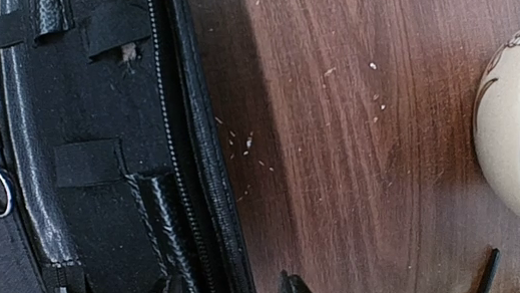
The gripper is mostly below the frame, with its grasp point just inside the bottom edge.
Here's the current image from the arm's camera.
wrist cam up-down from the gripper's centerline to the white bowl at column 507, row 100: up 4 cm
fingers to the white bowl at column 507, row 100 forward along the gripper's pointing direction: 4 cm
side shift to align with the black case at column 84, row 68: left 6 cm
